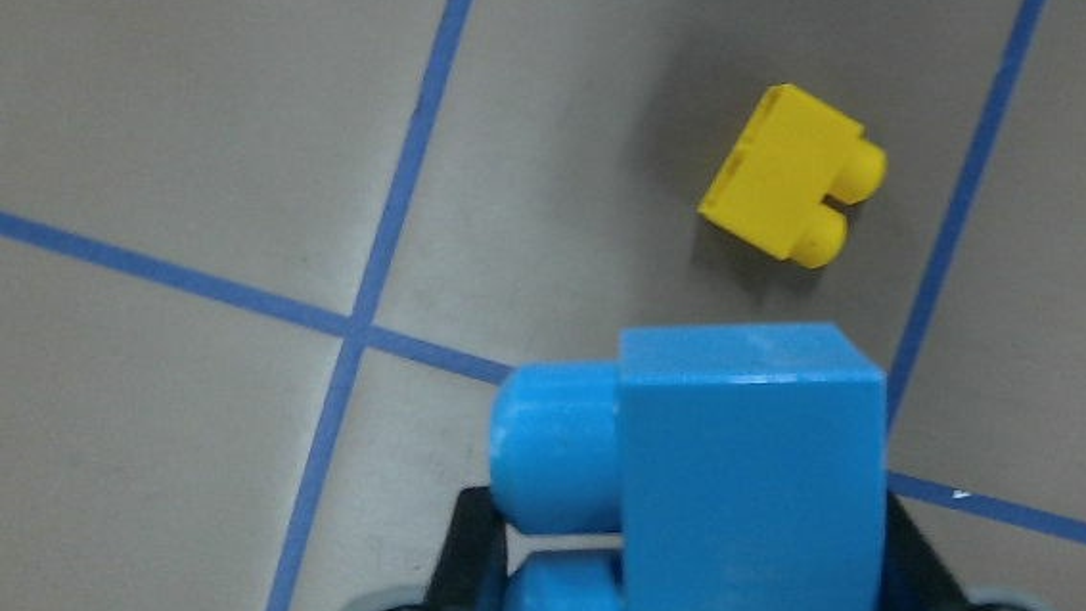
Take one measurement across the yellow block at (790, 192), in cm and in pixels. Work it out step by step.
Actual span ≈ 6.3 cm
Edges: (759, 247), (838, 111)
Apparent span = √((838 − 759)² + (247 − 111)²) = 157 px
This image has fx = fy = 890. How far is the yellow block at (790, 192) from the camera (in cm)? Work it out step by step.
Depth = focal length × actual span ÷ apparent span = 890 × 6.3 ÷ 157 = 35.7 cm
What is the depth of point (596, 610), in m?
0.113
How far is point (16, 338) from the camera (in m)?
0.385
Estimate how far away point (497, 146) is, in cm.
38.6
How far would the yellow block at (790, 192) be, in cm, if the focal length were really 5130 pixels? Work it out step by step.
Depth = focal length × actual span ÷ apparent span = 5130 × 6.3 ÷ 157 = 205.9 cm
